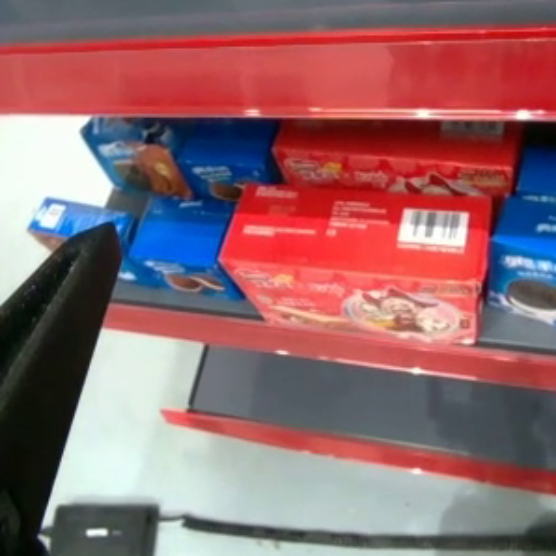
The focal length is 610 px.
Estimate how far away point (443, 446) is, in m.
1.01
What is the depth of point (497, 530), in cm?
103.4
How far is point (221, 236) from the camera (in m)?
0.66
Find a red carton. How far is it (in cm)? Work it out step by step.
Position in the image: (359, 262)
Edge pixels: (221, 258), (483, 270)
Apparent span = √((483 - 221)² + (270 - 258)²) = 262 px
Physical span ≈ 23.7 cm
Distance = focal length × physical span / apparent span = 610 × 23.7 / 262 = 55.2 cm
